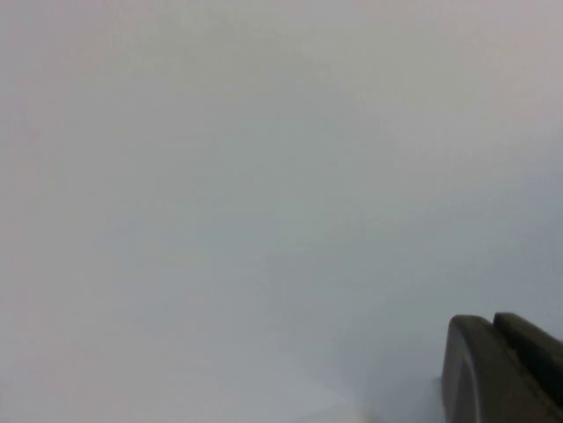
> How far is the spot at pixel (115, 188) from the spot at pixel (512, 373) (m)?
0.516 meters.
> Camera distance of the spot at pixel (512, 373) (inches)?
3.3 inches.
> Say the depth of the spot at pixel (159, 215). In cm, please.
56.0 centimeters.
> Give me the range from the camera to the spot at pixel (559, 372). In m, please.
0.086 meters.
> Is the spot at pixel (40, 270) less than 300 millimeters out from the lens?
No.
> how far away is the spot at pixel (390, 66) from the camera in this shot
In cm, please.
48.8 centimeters.
